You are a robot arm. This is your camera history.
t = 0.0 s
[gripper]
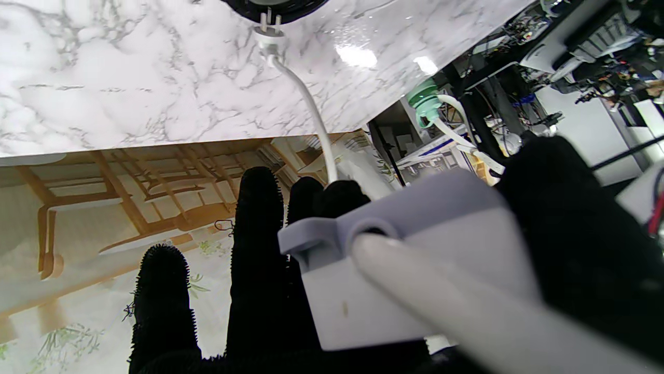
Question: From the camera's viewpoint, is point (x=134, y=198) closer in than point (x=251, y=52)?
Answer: no

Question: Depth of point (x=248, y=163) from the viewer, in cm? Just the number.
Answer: 98.8

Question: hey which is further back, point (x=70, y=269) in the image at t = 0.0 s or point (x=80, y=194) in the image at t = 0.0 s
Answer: point (x=80, y=194) in the image at t = 0.0 s

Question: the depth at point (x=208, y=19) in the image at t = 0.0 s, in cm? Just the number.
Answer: 29.6

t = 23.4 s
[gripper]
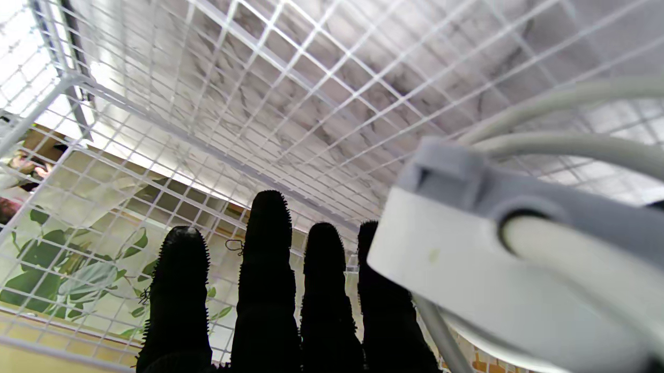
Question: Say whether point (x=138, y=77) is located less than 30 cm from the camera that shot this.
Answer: yes

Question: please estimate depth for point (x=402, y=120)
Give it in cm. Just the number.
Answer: 16.1

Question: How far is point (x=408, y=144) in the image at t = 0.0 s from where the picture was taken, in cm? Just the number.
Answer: 270.1

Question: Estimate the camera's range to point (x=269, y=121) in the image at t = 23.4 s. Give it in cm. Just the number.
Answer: 20.0

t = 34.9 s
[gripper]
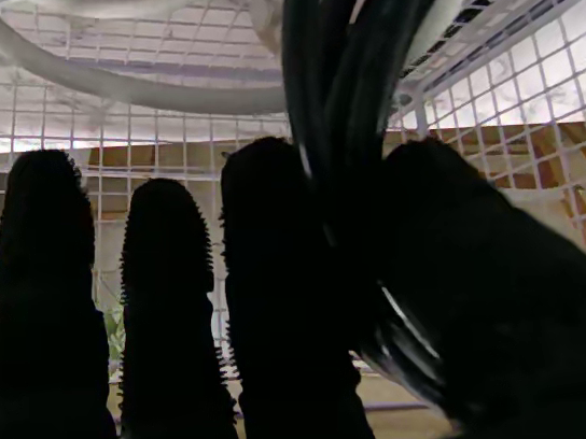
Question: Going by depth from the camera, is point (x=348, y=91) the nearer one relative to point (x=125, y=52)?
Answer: yes

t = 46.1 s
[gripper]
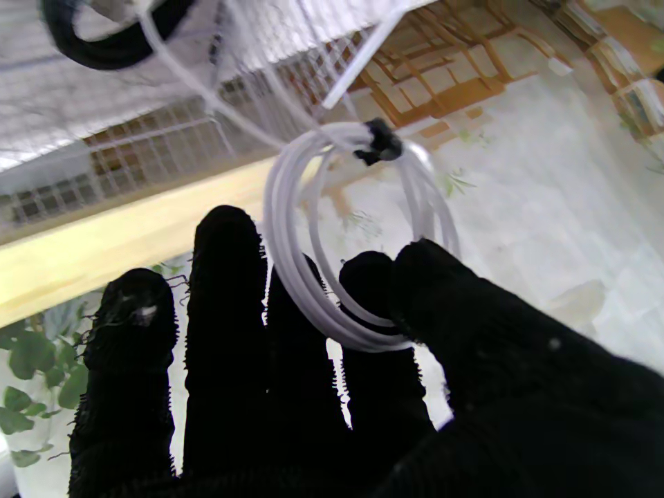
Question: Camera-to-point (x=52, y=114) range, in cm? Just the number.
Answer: 38.4

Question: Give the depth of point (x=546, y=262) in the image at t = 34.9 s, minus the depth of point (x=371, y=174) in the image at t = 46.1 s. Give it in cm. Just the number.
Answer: -64.9

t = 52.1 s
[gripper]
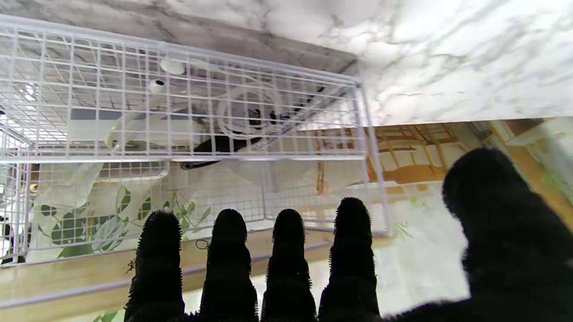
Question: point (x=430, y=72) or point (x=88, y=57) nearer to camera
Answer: point (x=88, y=57)

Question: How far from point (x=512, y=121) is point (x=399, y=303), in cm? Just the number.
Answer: 89.0

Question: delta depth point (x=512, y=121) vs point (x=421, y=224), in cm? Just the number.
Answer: 27.5

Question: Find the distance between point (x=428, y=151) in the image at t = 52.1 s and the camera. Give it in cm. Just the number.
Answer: 80.5

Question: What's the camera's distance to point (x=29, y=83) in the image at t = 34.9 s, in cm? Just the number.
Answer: 32.8

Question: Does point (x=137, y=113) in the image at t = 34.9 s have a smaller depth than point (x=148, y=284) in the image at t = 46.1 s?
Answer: no

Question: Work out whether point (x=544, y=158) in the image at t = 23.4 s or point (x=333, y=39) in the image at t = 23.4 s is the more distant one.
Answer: point (x=544, y=158) in the image at t = 23.4 s

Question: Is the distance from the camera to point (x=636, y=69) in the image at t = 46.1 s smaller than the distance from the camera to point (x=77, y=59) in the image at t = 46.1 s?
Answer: no

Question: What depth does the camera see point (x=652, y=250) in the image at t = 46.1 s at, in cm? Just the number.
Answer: 76.0

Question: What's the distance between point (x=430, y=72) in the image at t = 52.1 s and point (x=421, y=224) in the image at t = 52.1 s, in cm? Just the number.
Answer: 53.2

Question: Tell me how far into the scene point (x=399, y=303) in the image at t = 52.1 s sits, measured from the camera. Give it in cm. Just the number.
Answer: 60.7

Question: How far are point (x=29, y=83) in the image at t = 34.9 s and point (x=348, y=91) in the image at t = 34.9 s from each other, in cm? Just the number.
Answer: 29.3

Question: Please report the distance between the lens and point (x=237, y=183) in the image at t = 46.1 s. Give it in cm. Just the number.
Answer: 25.0

